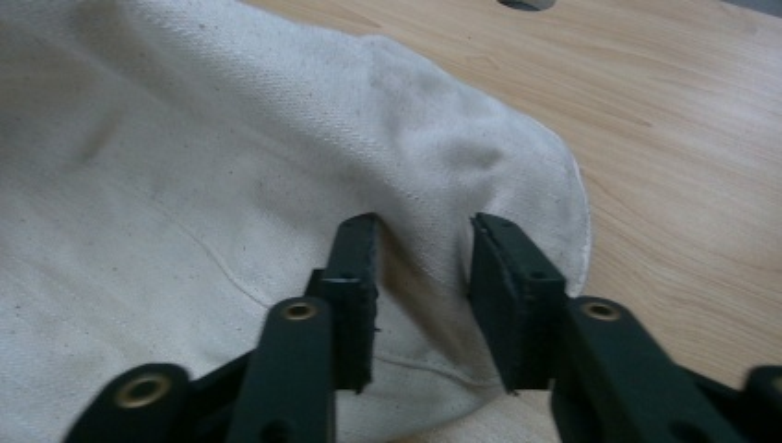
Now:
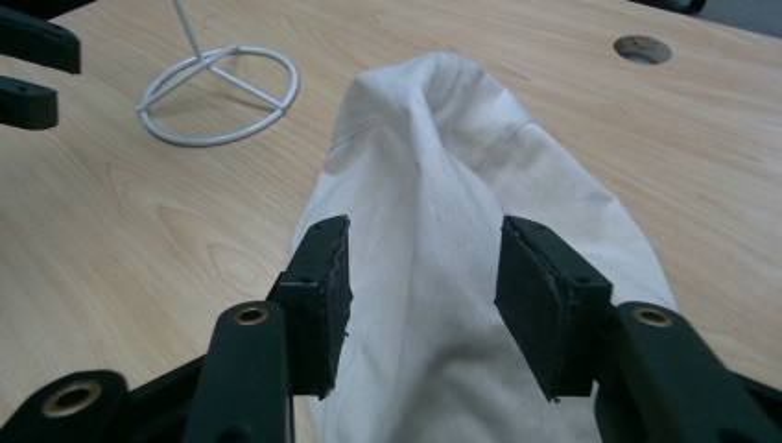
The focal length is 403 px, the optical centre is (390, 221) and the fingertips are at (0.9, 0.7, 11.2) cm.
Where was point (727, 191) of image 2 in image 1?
[611, 164]
